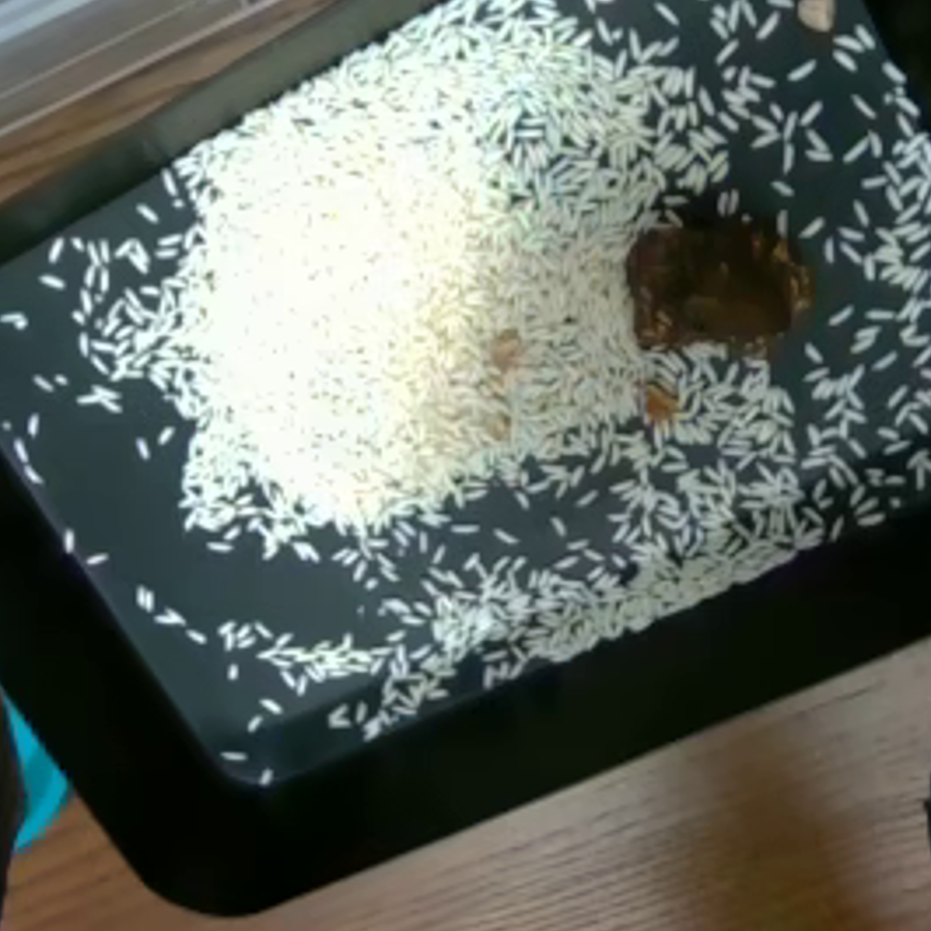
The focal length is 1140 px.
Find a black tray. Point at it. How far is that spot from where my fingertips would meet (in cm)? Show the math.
Where the fingertips would meet: pixel (467, 748), depth ≈ 9.5 cm
Black tray: pixel (225, 841), depth ≈ 31.7 cm
Forward = object depth − fingertip depth = 31.7 − 9.5 = 22.2 cm
Right of the fingertips ≈ -6.8 cm
Down from the fingertips ≈ 10.8 cm
Distance = √(forward² + right² + down²) = √(22.2² + (-6.8)² + 10.8²) = 25.6 cm
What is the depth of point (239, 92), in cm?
26.8
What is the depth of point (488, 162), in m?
0.275
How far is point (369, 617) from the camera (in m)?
0.312
